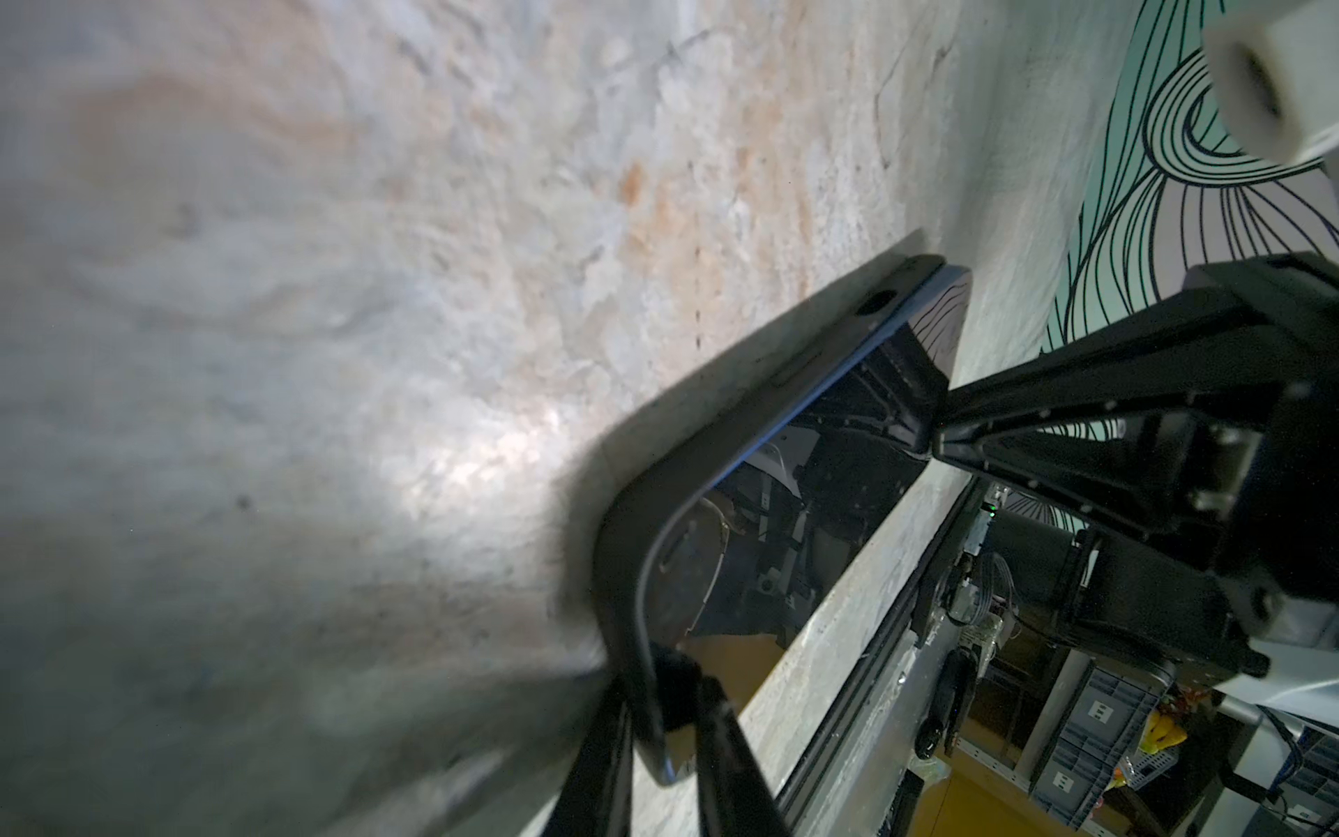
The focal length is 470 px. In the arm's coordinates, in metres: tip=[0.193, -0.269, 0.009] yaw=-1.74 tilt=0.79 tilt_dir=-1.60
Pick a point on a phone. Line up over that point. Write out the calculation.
Phone: pixel (732, 536)
Where the gripper would land: (655, 702)
Offset right in the picture ~ 0.015 m
Offset up in the picture ~ 0.032 m
Picture right, in the arm's axes = (cos(yaw), sin(yaw)) = (cos(-1.74), sin(-1.74)) = (-0.168, -0.986)
Picture up, in the arm's axes = (-sin(yaw), cos(yaw)) = (0.986, -0.168)
Move = offset right * picture right + offset up * picture up = 0.015 * (-0.168, -0.986) + 0.032 * (0.986, -0.168) = (0.029, -0.020) m
Target = tip + move = (0.193, -0.269) + (0.029, -0.020) = (0.222, -0.289) m
Distance to move = sqrt(0.029**2 + (-0.020)**2) = 0.035 m
Lined up to begin with (within 0.02 m)? 0.035 >= 0.02, so no
